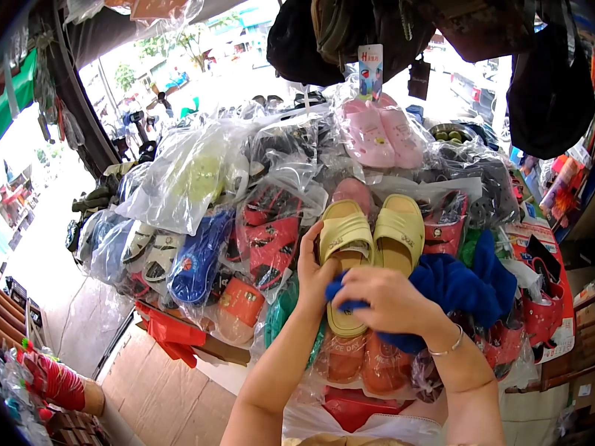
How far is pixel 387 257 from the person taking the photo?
1.294 feet

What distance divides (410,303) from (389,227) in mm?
156

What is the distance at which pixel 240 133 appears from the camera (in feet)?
1.82

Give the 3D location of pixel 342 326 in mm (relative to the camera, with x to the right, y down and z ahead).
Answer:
(68, 159, 320)

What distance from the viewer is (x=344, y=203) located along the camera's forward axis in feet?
1.42

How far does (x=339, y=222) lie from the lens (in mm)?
391

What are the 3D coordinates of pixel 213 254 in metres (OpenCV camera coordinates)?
(-0.177, 0.065, 0.458)

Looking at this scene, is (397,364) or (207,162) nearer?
(397,364)

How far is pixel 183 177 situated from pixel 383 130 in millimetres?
532

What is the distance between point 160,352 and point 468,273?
1575 millimetres

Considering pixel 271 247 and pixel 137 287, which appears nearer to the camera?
pixel 271 247

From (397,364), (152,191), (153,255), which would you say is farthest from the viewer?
(152,191)

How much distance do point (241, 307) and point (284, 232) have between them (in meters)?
0.17

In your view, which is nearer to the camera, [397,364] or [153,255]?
[397,364]

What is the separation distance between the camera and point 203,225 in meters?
0.48

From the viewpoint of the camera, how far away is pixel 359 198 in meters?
0.49

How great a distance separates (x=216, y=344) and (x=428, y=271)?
2.453 feet

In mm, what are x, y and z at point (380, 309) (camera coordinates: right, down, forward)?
(96, 102, 241)

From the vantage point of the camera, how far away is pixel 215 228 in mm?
471

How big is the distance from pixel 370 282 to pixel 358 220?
149 mm

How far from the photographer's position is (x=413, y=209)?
389 millimetres

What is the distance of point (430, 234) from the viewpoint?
14.91 inches

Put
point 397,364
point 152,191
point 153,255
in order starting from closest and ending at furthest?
point 397,364 → point 153,255 → point 152,191
